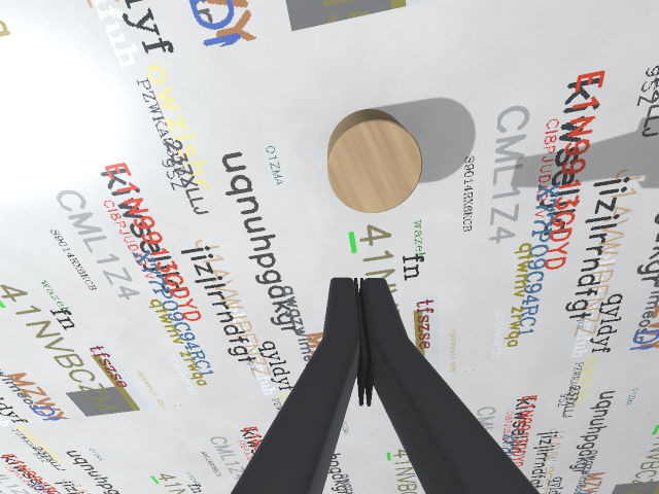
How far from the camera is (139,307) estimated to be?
0.241 meters

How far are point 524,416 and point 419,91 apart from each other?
0.307 m

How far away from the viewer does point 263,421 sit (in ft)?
1.021

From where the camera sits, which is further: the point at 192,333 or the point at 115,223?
the point at 192,333

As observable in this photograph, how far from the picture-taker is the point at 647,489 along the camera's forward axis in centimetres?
37.7

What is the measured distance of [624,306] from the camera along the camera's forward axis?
0.793ft

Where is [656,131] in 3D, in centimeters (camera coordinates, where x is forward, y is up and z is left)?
(18.0, 6.3, -17.8)

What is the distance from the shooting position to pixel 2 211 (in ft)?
0.666

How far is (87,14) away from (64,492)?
48.9 cm

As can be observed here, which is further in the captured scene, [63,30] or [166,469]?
[166,469]

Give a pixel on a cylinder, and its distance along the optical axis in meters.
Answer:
(373, 162), 0.153 meters

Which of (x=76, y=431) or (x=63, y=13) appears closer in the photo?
(x=63, y=13)

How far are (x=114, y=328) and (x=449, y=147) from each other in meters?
0.268

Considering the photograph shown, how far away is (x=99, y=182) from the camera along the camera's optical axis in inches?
7.64

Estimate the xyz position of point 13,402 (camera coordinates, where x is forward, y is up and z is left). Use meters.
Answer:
(0.297, -0.140, 0.283)

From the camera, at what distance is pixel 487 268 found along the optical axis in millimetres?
225

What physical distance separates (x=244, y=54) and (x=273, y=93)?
0.021 metres

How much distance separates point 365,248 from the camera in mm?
217
